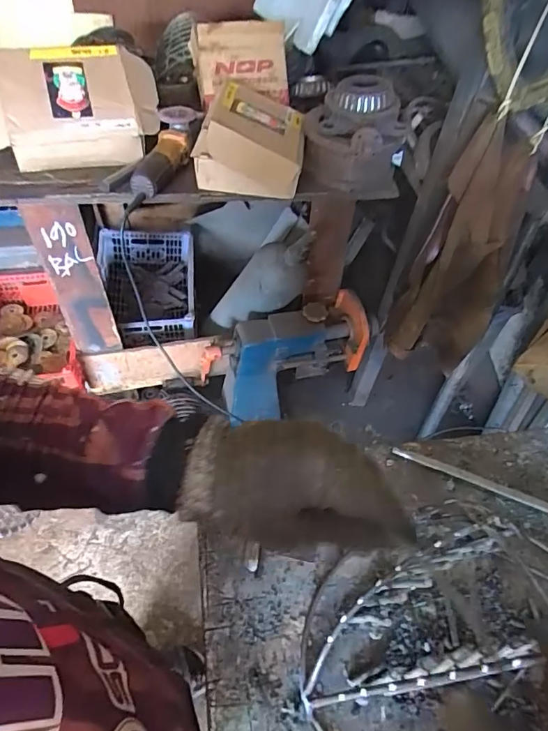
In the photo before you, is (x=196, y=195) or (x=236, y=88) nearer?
(x=196, y=195)

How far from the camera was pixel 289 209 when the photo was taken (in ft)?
4.488

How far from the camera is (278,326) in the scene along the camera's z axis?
1233 millimetres

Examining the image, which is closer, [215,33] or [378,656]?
[378,656]

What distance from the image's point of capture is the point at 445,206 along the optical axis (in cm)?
81.4

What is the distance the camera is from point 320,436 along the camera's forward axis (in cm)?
28.9

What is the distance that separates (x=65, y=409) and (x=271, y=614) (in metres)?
0.235

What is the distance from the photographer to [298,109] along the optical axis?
1119 mm

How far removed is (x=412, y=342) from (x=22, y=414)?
2.916 ft

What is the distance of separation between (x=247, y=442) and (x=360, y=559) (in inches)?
7.53

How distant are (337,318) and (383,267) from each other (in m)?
0.377

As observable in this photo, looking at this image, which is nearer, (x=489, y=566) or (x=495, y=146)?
(x=489, y=566)

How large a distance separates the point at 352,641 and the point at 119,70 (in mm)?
1094

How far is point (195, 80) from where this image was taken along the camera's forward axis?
1210 mm

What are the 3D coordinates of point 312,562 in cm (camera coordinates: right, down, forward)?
(3.4, 17.4, 40.1)

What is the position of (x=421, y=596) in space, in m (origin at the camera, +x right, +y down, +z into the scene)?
(0.129, 0.202, 0.396)

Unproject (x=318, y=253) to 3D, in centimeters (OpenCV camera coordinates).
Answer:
(11.5, -28.7, 116.2)

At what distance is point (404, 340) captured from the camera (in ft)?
3.444

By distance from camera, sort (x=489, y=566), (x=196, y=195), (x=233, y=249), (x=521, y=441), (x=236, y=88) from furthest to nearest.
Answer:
(x=233, y=249), (x=236, y=88), (x=196, y=195), (x=521, y=441), (x=489, y=566)

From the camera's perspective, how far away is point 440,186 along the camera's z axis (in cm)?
93.4

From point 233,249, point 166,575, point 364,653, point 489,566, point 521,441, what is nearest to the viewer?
point 364,653

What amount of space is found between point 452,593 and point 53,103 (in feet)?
3.505

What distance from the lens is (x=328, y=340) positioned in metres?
1.309
